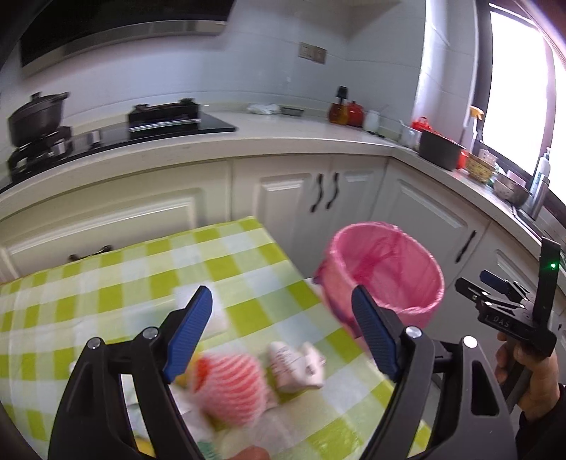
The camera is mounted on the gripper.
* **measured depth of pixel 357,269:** 20.1 in
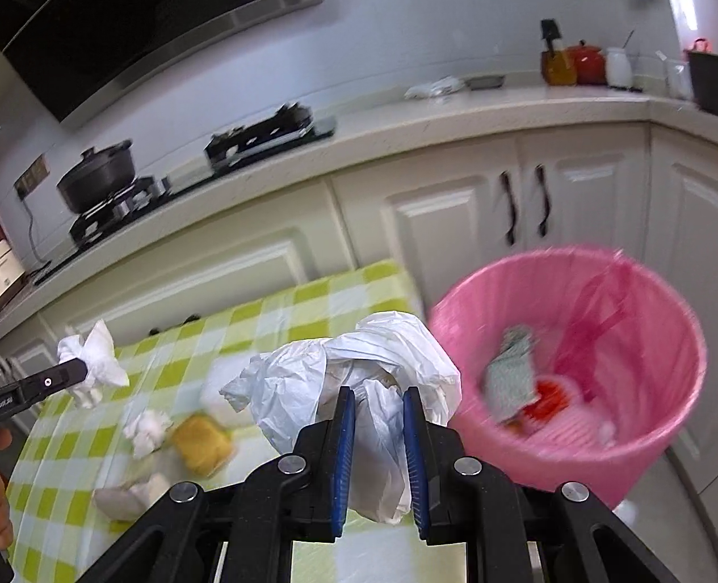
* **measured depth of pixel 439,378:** 4.5 in
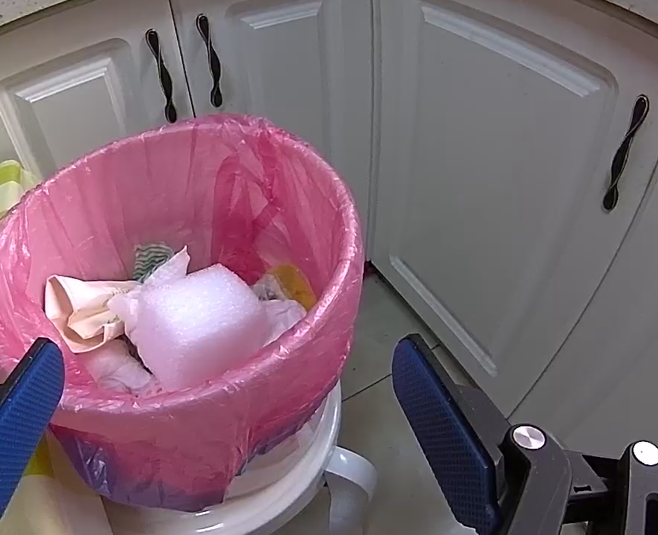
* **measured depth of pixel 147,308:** 10.4 in
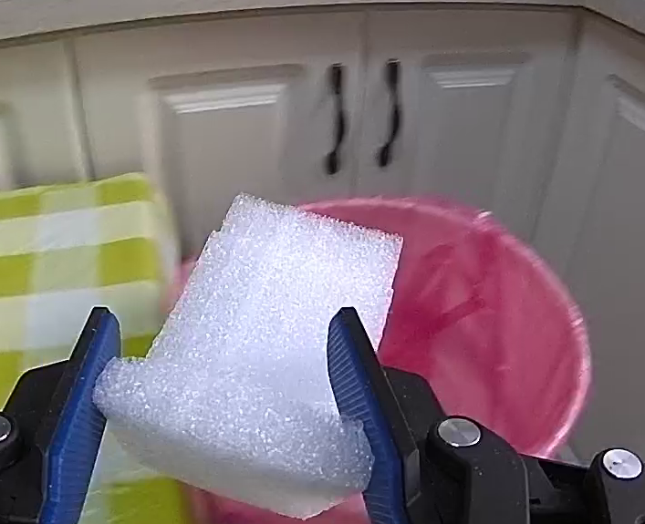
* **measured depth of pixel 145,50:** 18.9 in
